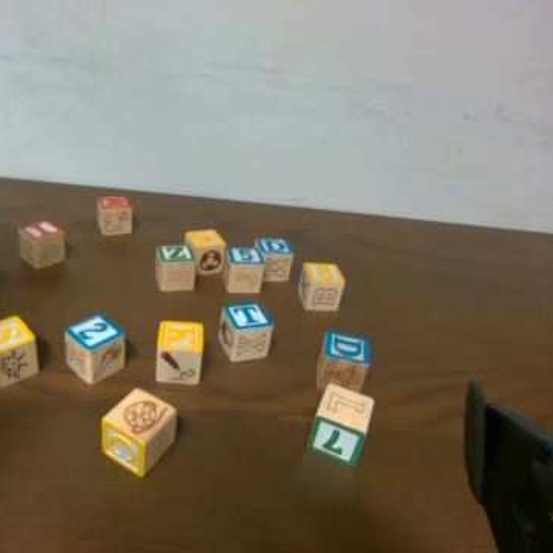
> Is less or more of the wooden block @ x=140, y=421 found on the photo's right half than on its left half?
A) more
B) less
B
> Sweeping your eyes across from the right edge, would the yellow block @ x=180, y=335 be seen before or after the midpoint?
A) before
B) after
B
